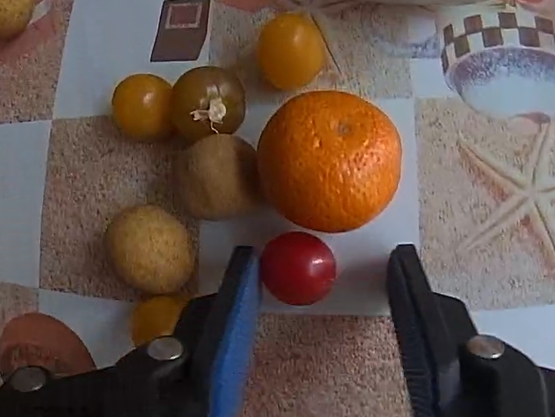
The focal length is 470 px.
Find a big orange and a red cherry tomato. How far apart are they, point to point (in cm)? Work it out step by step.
Big orange: at (330, 161), depth ≈ 10.8 cm
Red cherry tomato: at (298, 267), depth ≈ 11.6 cm
Offset in the image plane ≈ 2.9 cm
Depth offset = 11.6 - 10.8 = 0.8 cm
Straight-line distance = sqrt(offset in the image plane^2 + depth offset^2) = sqrt(2.9^2 + 0.8^2) = 3.0 cm
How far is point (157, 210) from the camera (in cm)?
12.5
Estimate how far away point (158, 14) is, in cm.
16.0
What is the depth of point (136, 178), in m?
0.15
